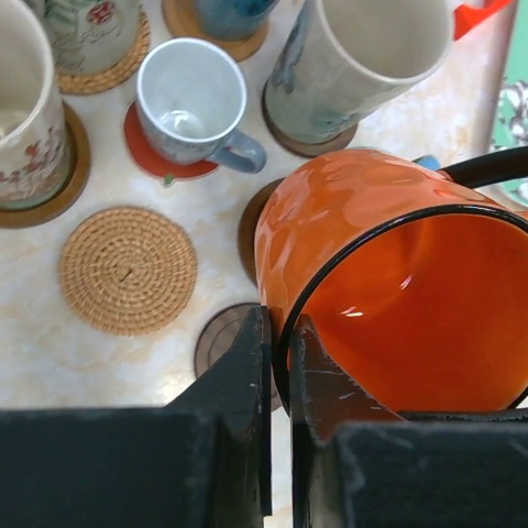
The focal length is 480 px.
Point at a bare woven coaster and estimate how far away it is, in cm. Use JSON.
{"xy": [129, 255], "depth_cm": 36.0}
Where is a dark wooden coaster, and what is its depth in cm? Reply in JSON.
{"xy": [7, 219], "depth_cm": 33.5}
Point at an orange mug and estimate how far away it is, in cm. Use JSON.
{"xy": [420, 272], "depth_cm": 20.0}
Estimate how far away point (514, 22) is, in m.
0.493
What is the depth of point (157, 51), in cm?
29.4
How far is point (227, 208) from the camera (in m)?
0.392
